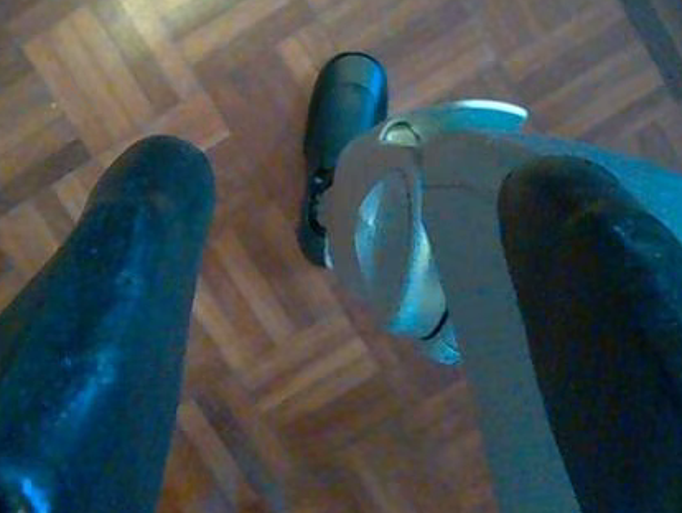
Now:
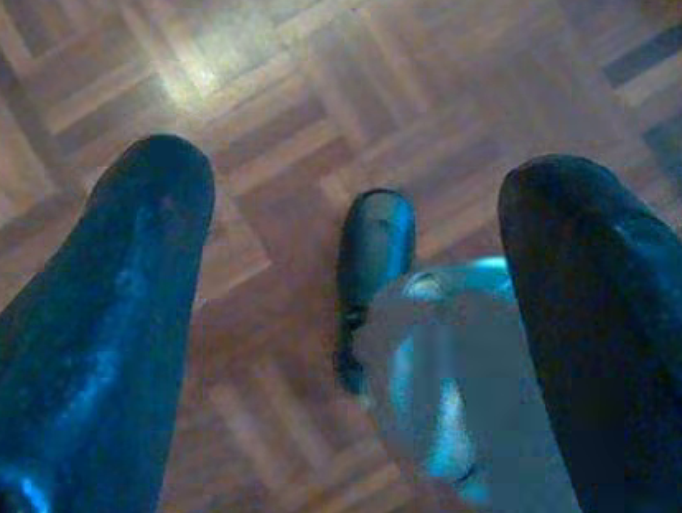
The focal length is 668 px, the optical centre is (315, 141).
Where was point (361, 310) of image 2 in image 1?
[327, 173]
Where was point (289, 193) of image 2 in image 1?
[248, 59]
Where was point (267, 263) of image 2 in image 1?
[226, 133]
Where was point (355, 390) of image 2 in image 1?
[320, 261]
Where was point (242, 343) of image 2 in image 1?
hidden
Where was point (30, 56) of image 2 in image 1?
out of view
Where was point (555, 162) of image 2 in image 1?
on the gripper
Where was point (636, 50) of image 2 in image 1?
out of view
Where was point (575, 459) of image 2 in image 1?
on the gripper
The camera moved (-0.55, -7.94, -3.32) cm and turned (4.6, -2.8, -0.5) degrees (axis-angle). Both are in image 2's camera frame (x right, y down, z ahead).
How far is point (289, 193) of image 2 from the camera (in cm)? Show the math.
In image 1: (248, 59)
Lens distortion: small
Corrected for the turn = (248, 59) rotated by (-4.6, 2.8, 0.5) degrees = (282, 113)
Parallax in y = 113 - 193 = -80 px
Pixels from centre = 113 - 141 = -28 px
Depth = (focal length * move down - pixels from centre * move ahead) / parallax = (668 * (-7.94) - (-28) * (-3.32)) / (-80) = (-5303.92 - 92.96) / (-80) = -5396.88 / (-80) = 67.5 cm
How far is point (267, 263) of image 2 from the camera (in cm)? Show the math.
In image 1: (226, 133)
Lens distortion: small
Corrected for the turn = (226, 133) rotated by (-4.6, 2.8, 0.5) degrees = (259, 186)
Parallax in y = 186 - 263 = -77 px
Pixels from centre = 186 - 141 = 45 px
Depth = (focal length * move down - pixels from centre * move ahead) / parallax = (668 * (-7.94) - 45 * (-3.32)) / (-77) = (-5303.92 - (-149.4)) / (-77) = -5154.52 / (-77) = 66.9 cm
